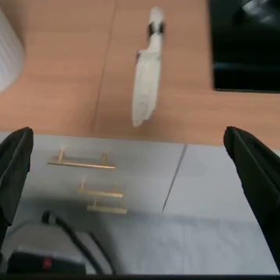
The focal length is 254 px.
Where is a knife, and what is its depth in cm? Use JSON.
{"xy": [147, 70], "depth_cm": 43.2}
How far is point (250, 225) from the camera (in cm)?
101.9
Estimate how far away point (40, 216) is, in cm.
117.1
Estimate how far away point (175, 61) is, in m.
0.45
